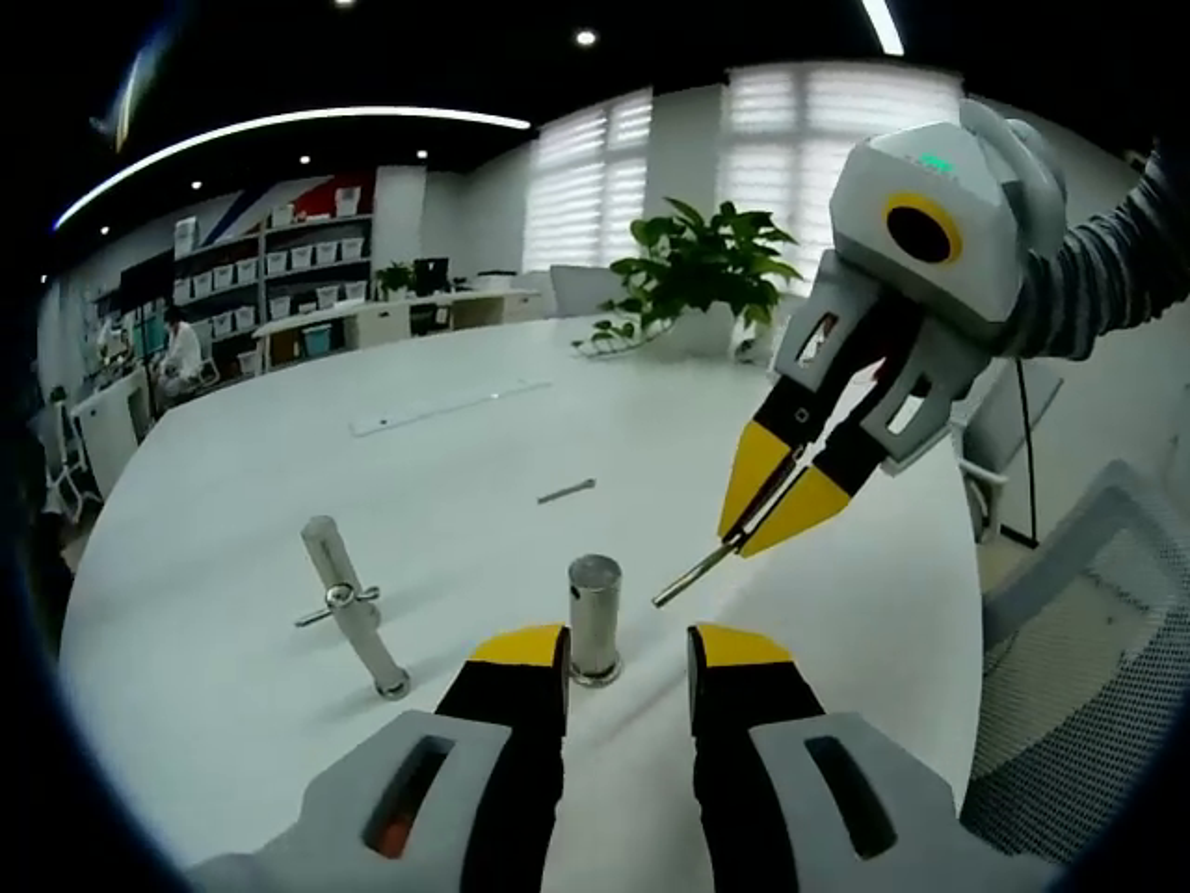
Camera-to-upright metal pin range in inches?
6
